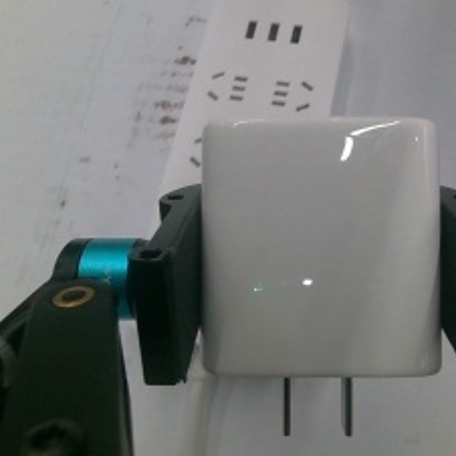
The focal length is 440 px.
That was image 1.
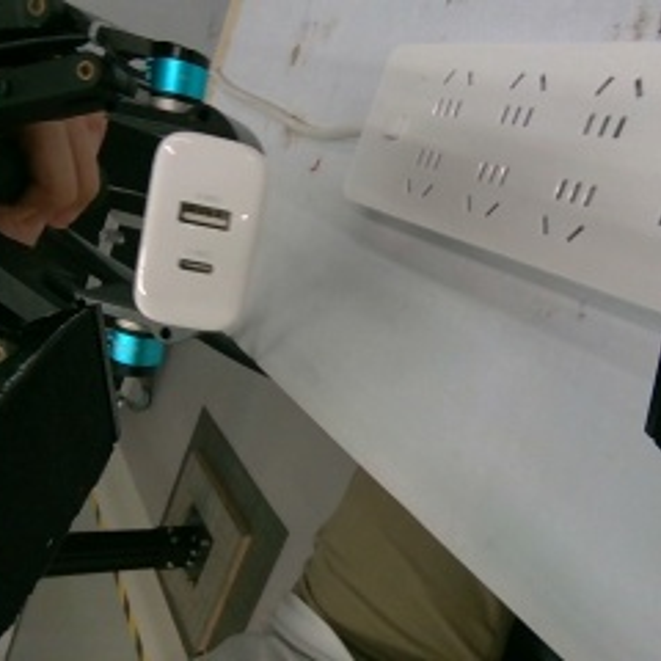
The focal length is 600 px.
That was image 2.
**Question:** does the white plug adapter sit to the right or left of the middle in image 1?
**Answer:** right

